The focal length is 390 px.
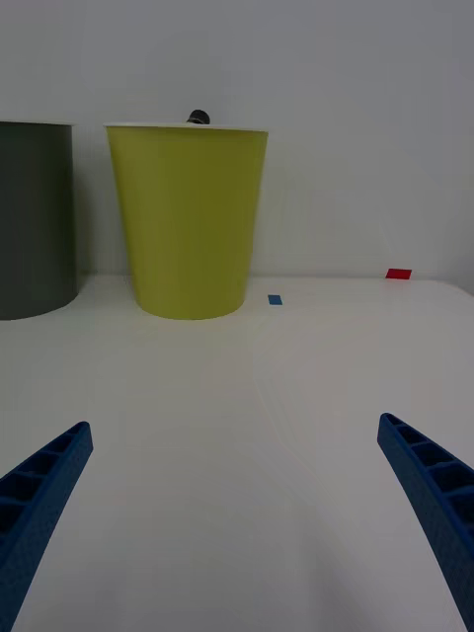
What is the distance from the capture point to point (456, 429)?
0.331 meters

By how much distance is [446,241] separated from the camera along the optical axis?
673 millimetres

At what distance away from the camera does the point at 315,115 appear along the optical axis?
0.570m

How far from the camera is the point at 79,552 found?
0.724ft

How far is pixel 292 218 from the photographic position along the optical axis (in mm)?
641

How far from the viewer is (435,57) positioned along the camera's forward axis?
54.3 cm

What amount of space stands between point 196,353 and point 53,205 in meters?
0.250

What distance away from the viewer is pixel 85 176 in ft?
1.928

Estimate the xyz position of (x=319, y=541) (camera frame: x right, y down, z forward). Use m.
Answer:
(0.051, 0.136, 0.233)

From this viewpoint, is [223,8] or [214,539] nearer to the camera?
[214,539]

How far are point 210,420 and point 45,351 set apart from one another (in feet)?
0.696

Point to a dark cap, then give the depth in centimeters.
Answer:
(199,117), 53.8 centimeters

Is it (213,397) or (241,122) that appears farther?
(241,122)

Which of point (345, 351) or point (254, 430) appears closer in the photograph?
point (254, 430)

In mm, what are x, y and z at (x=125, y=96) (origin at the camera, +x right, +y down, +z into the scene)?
(-155, -312, 542)

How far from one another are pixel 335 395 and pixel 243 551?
182mm

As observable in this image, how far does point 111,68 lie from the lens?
20.68 inches

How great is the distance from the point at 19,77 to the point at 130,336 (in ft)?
1.286
